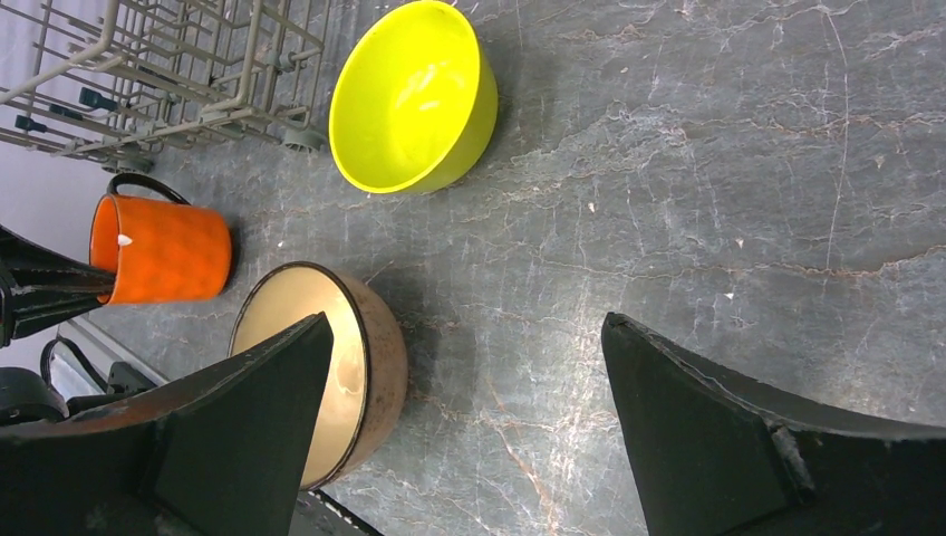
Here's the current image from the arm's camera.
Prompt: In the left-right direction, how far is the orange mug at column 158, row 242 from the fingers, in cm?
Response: 23.9 cm left

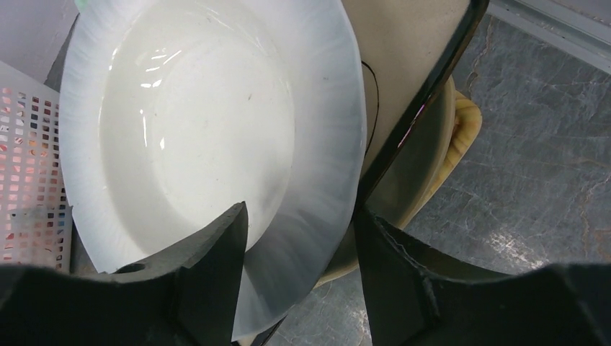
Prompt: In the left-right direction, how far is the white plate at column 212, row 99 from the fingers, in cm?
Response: 4.9 cm left

